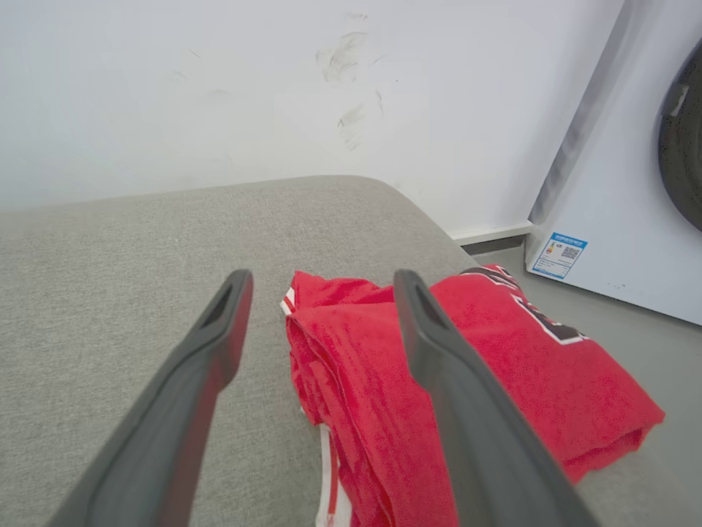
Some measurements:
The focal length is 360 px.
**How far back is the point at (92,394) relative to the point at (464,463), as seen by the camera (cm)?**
12.2 cm

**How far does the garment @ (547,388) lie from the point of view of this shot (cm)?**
19.5 cm

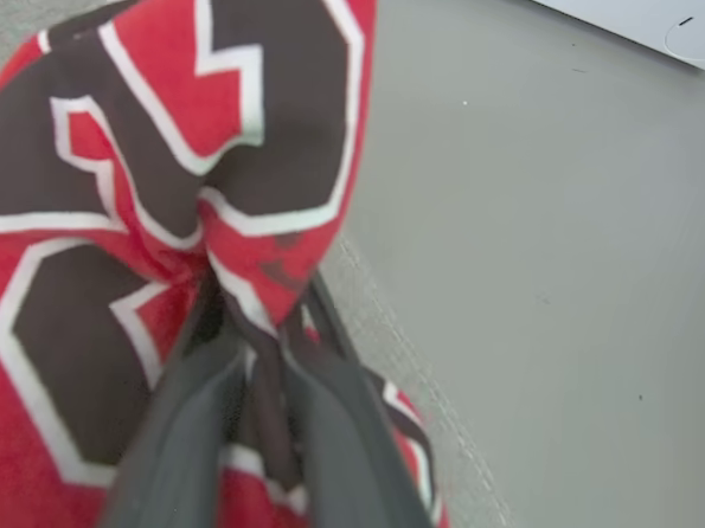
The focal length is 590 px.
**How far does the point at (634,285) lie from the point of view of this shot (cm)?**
71.8 cm

